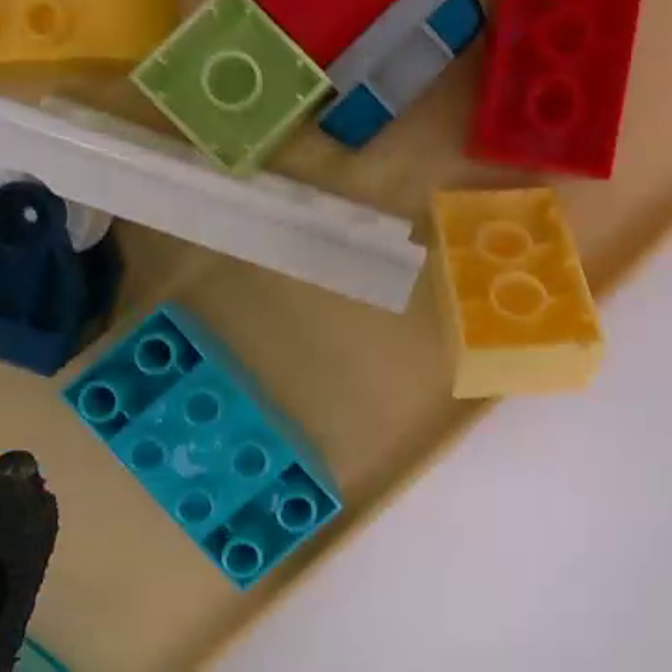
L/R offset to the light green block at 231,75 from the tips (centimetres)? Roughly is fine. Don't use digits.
Four centimetres left
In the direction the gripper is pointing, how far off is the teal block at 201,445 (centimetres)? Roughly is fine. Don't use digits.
Six centimetres
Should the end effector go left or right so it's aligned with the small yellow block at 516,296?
Right
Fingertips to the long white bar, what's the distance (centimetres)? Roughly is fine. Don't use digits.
Eight centimetres
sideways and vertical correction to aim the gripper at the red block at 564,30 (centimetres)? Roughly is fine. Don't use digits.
Four centimetres right; four centimetres up
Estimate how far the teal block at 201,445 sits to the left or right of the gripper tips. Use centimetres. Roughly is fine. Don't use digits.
Four centimetres left
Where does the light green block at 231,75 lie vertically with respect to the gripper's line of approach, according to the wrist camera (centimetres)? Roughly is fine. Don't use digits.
Three centimetres up
